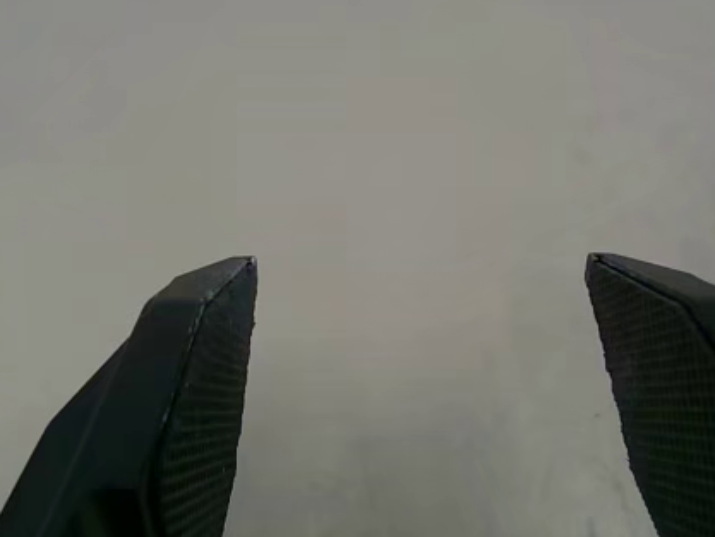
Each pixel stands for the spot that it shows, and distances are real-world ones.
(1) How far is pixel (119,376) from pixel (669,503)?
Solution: Roughly 0.064 m.
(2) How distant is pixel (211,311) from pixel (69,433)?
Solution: Roughly 0.020 m.
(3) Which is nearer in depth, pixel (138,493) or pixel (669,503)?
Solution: Pixel (138,493).
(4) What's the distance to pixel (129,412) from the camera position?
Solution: Roughly 0.064 m.
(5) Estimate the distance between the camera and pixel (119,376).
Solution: Roughly 0.068 m.
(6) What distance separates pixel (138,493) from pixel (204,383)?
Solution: Roughly 0.017 m.
